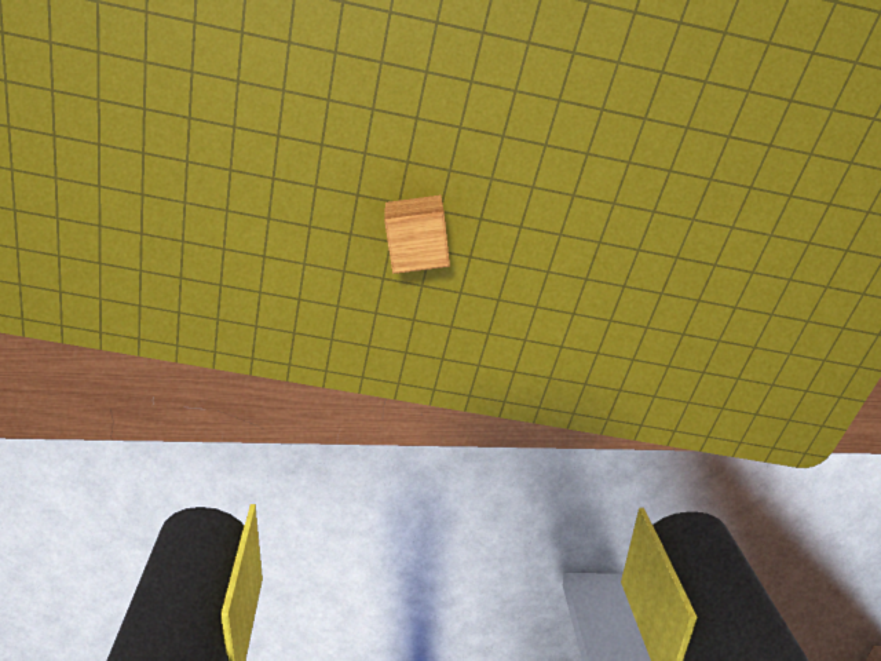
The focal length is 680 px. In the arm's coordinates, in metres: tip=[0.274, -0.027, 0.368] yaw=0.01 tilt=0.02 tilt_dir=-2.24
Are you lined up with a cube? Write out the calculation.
Cube: pixel (416, 234)
Where the gripper would land: (412, 127)
Error right in the image ≈ 0.004 m
Error up in the image ≈ -0.049 m
Image right, in the arm's axes = (cos(yaw), sin(yaw)) = (cos(0.01), sin(0.01)) = (1.000, 0.010)
Image up, in the arm's axes = (-sin(yaw), cos(yaw)) = (-0.010, 1.000)
Move = error right × image right + error up × image up = 0.004 × (1.000, 0.010) + (-0.049) × (-0.010, 1.000) = (0.004, -0.049) m
New position = tip + move = (0.274, -0.027) + (0.004, -0.049) = (0.278, -0.076) m
Distance to move = √(0.004² + (-0.049)²) = 0.049 m
Lined up (within 0.02 m)? 0.049 ≥ 0.02, so no
